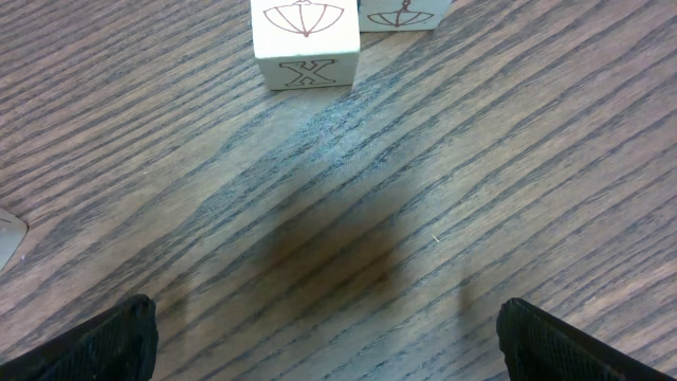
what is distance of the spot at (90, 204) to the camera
approximately 4.7 in

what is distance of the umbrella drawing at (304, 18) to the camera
approximately 3.7 in

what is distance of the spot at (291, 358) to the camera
approximately 4.7 in

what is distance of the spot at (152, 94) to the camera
approximately 4.8 in

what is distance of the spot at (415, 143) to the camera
approximately 4.9 in

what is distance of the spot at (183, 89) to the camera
approximately 4.8 in

